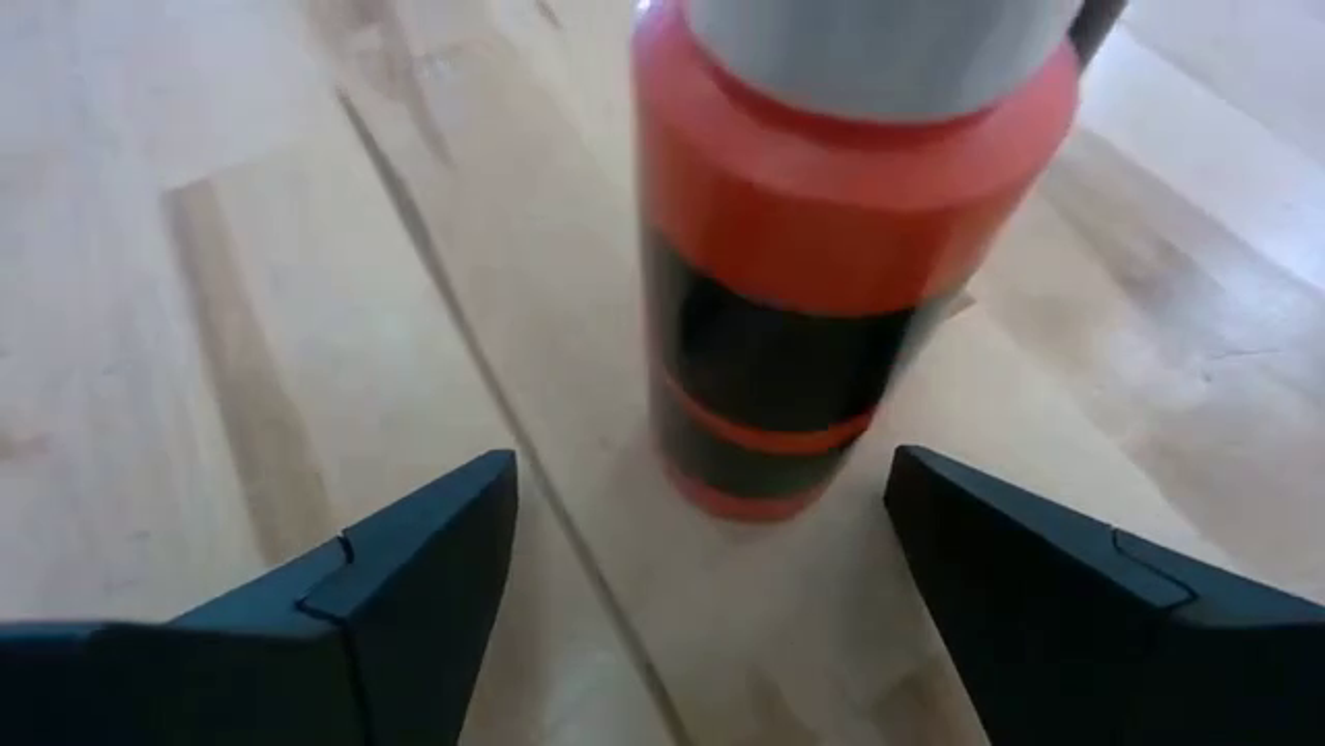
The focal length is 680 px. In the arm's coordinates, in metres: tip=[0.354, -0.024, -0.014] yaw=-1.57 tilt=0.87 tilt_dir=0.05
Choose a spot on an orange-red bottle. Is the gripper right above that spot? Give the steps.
Orange-red bottle: pixel (829, 270)
Where the gripper would land: (723, 482)
Offset right in the picture ~ 0.005 m
Offset up in the picture ~ -0.008 m, after correcting for the viewing angle (in raw pixels, the point is above the landing spot)
Picture right, in the arm's axes = (cos(yaw), sin(yaw)) = (cos(-1.57), sin(-1.57)) = (0.001, -1.000)
Picture up, in the arm's axes = (-sin(yaw), cos(yaw)) = (1.000, 0.001)
Move = offset right * picture right + offset up * picture up = 0.005 * (0.001, -1.000) + (-0.008) * (1.000, 0.001) = (-0.008, -0.005) m
New position = tip + move = (0.354, -0.024) + (-0.008, -0.005) = (0.346, -0.029) m
Distance to move = sqrt((-0.008)**2 + (-0.005)**2) = 0.009 m
Lined up (within 0.02 m)? 0.009 < 0.02, so yes
